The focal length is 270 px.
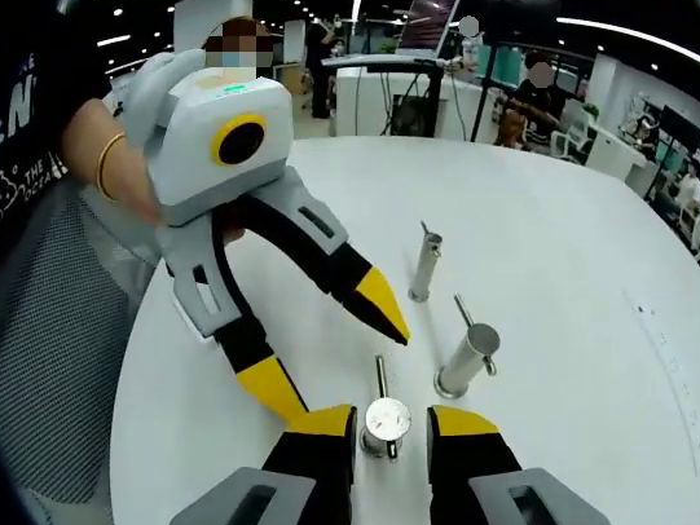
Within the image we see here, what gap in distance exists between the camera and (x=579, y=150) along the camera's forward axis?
231.6cm

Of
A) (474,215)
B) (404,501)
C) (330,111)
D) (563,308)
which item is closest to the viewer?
(404,501)

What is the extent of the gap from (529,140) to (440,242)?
2.35 metres

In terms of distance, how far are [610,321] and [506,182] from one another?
0.939ft

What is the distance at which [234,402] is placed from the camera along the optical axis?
6.40 inches

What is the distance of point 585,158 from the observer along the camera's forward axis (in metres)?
2.26

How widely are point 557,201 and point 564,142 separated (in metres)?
2.16

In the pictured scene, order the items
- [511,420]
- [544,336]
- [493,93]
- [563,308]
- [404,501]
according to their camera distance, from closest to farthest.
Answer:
[404,501] → [511,420] → [544,336] → [563,308] → [493,93]

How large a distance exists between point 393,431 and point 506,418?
0.11m

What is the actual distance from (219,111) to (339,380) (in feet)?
0.56

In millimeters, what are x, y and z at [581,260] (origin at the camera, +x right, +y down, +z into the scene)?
(297, -10, 262)

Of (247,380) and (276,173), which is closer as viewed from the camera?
(247,380)

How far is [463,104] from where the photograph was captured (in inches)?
62.48

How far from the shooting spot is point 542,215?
13.10 inches

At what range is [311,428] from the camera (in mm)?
85

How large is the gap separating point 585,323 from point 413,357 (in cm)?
19.1

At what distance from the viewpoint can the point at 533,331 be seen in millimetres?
195

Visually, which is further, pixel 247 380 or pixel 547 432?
pixel 547 432

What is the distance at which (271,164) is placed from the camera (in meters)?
0.14

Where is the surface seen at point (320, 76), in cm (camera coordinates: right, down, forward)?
(-43.1, -233.2, 285.2)

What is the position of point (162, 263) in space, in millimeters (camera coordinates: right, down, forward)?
(-222, -4, 268)

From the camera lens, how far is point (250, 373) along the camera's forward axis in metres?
0.11

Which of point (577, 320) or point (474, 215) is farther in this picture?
point (474, 215)
